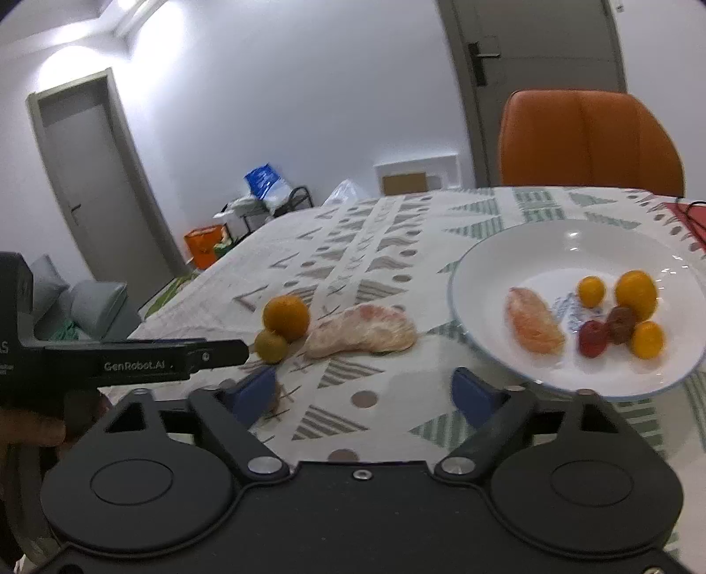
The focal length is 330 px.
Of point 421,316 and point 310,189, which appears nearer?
point 421,316

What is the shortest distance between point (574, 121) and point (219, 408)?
0.812 m

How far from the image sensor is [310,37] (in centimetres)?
138.5

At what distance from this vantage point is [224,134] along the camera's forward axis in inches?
75.10

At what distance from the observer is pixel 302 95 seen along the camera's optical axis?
5.299ft

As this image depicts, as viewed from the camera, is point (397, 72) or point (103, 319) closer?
point (103, 319)

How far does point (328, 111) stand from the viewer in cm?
163.4

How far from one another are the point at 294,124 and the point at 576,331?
75.66 inches

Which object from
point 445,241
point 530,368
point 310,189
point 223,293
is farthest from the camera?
point 310,189

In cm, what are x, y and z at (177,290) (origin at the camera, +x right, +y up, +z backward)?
(-150.1, 0.8, -236.6)

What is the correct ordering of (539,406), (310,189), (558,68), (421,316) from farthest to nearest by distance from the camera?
(310,189), (558,68), (421,316), (539,406)

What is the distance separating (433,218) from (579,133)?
493mm

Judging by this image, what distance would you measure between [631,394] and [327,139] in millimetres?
1898

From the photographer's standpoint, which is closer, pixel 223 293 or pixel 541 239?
pixel 541 239

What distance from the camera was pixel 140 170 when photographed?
206.1 centimetres

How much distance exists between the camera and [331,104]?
63.18 inches

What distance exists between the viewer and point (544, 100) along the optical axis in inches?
22.02

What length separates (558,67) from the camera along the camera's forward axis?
42.37 inches

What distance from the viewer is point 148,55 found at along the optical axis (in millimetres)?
1645

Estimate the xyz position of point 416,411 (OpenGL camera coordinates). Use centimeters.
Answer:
(3.3, -7.4, -19.2)

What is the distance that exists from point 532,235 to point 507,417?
9.55 inches

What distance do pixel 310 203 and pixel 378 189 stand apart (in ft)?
1.498

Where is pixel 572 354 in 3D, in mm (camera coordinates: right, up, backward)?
(140, -42, -185)
